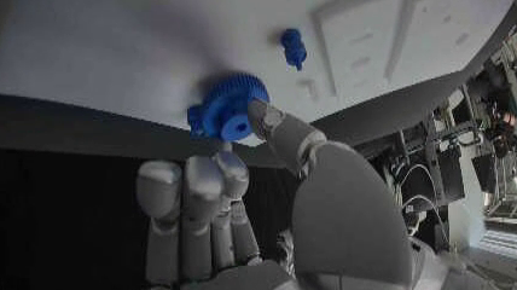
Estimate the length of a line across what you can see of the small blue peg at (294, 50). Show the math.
Real size ≈ 2.3 cm
Opposite edges: (287, 29), (301, 69)
Apparent size = √((301 - 287)² + (69 - 29)²) = 42 px
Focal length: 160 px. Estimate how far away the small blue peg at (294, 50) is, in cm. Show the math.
Distance = focal length · real size / apparent size = 160 · 2.3 / 42 = 8.8 cm
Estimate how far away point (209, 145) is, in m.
0.258
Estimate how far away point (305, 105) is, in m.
0.192
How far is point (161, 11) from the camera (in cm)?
5.7
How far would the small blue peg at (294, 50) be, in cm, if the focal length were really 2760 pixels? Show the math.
Distance = focal length · real size / apparent size = 2760 · 2.3 / 42 = 151.1 cm
